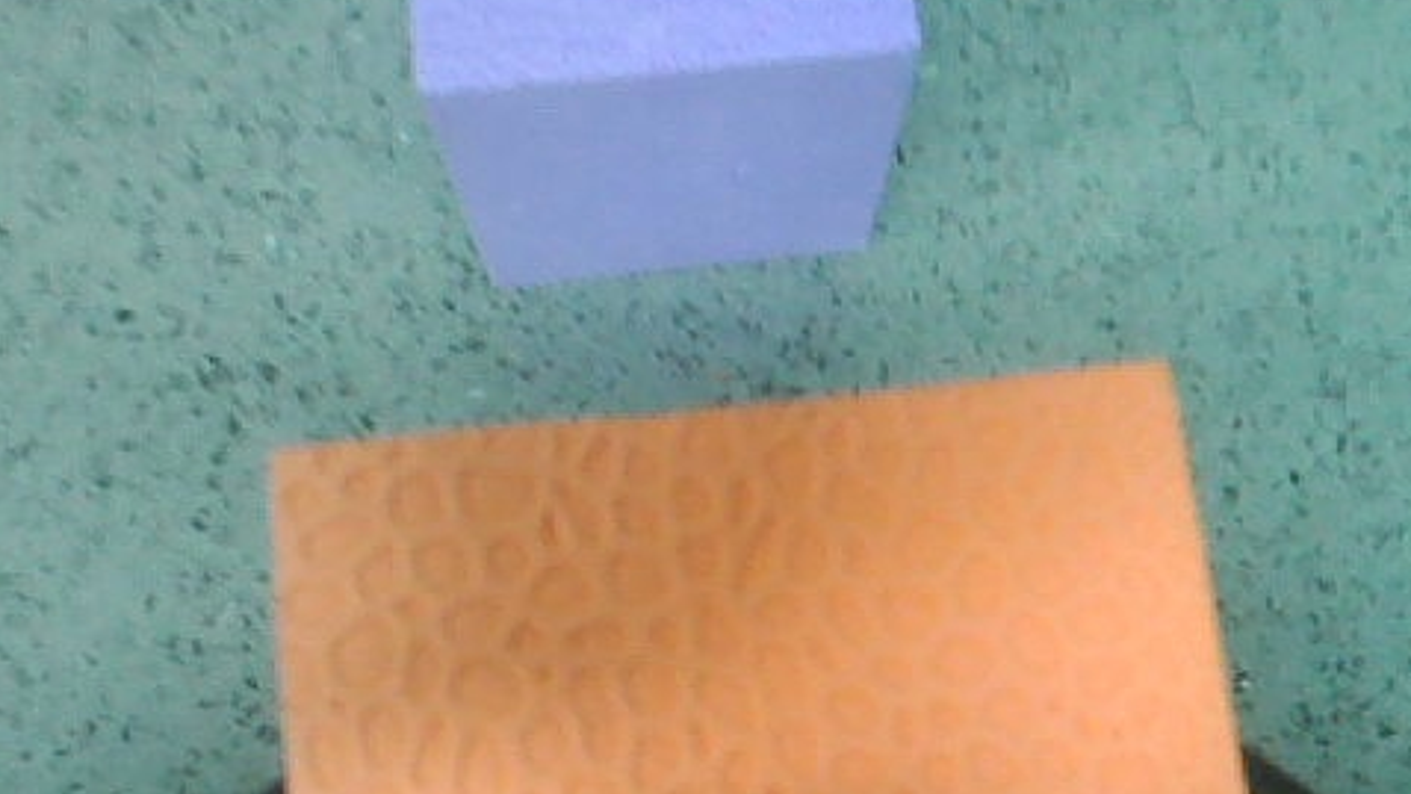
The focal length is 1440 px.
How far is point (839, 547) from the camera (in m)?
0.094
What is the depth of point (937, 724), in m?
0.092
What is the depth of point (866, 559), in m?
0.094
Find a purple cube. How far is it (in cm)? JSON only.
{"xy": [668, 51], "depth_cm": 17.2}
